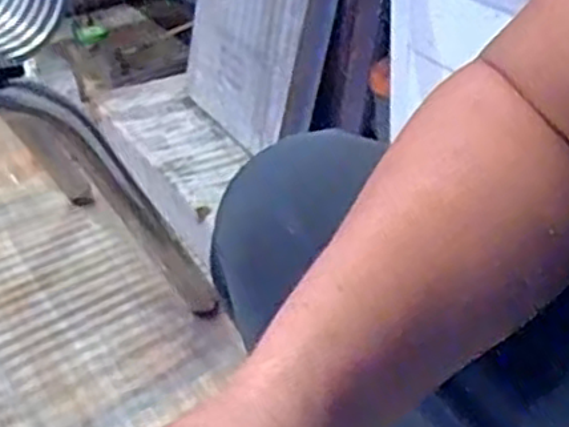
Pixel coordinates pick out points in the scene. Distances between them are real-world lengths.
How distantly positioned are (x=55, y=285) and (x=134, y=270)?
0.343 feet

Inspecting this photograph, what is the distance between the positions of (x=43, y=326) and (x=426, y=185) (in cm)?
83.1

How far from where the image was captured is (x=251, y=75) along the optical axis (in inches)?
48.86

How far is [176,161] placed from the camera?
1236mm

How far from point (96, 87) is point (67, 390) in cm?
74.1

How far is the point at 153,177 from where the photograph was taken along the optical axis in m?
1.223

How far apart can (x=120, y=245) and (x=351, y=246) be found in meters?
0.939

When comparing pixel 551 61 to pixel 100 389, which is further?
pixel 100 389

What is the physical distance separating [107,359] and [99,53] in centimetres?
78.4

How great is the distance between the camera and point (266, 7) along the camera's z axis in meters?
1.177

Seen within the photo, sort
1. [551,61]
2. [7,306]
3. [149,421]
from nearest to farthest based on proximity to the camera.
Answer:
[551,61]
[149,421]
[7,306]

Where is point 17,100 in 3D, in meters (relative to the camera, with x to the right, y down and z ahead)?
(-0.237, -0.101, 0.779)

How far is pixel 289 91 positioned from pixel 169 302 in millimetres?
329

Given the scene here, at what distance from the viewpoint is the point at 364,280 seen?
30.5cm

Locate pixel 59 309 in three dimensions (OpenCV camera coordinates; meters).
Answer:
(-0.286, 0.122, 1.111)

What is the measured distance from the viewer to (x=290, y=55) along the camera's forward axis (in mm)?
1159

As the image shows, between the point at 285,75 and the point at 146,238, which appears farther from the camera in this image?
the point at 285,75

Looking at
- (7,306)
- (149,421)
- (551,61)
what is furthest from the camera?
(7,306)

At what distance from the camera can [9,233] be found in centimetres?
127.5

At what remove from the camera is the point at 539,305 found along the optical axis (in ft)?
1.199

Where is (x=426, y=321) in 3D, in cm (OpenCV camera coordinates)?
(5.4, 4.1, 32.0)

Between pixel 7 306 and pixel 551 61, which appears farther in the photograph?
pixel 7 306

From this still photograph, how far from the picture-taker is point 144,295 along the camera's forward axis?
3.668 feet
